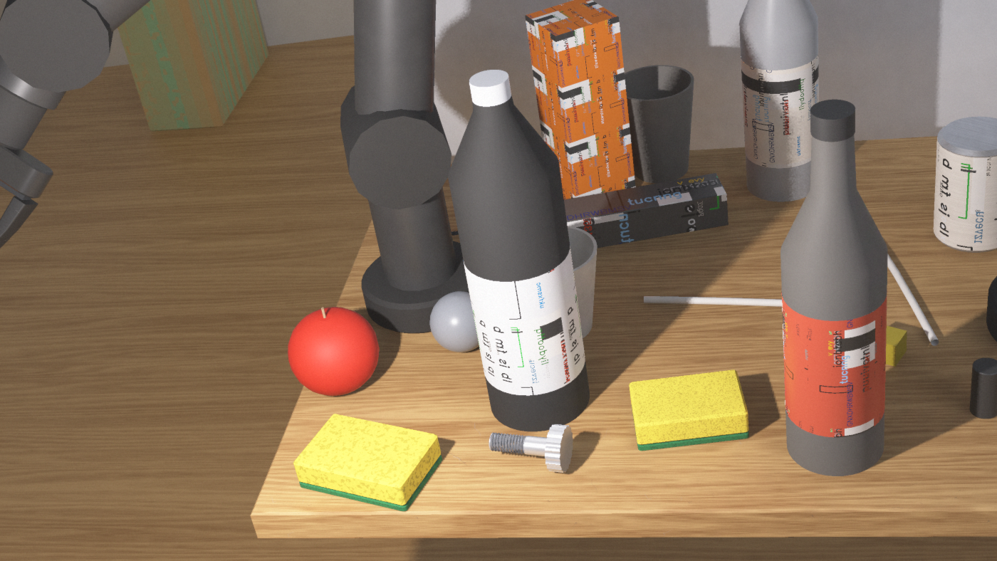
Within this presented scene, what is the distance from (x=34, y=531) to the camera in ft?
6.77

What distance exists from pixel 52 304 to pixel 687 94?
1617mm

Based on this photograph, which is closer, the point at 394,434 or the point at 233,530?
the point at 394,434

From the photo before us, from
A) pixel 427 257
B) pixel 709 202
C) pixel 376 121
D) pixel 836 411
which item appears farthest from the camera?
pixel 709 202

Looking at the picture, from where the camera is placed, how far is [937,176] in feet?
4.17

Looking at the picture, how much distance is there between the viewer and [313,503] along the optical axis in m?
1.12

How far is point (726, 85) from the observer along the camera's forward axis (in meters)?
1.65

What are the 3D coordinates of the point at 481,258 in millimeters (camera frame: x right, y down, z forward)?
(-13, -18, 1065)

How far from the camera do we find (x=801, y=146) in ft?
4.50

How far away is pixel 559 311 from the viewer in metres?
1.10

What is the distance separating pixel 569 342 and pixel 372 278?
0.28 meters

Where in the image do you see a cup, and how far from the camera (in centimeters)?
(659, 121), 141.9 centimeters

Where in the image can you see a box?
[650, 210]

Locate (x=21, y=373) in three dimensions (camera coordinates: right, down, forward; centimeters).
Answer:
(-85.8, 16.7, 242.9)

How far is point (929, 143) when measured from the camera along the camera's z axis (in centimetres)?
146.0

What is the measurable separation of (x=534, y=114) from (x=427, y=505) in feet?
2.40

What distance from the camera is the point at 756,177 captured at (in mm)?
1405

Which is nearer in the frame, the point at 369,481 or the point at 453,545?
the point at 369,481

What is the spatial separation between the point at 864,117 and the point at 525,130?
2.460 ft
